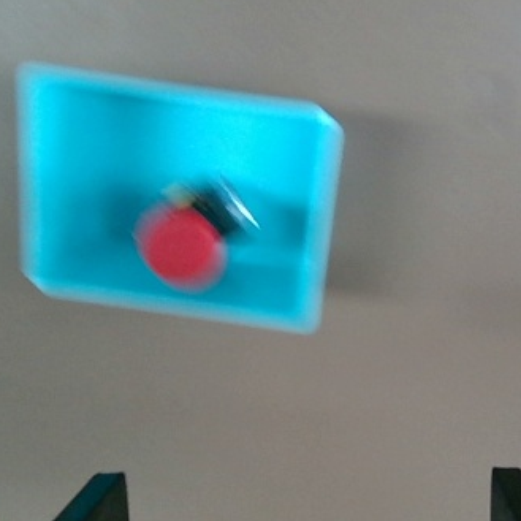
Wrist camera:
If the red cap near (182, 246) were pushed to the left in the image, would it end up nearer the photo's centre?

no

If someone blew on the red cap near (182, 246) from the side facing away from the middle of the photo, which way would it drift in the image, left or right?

right

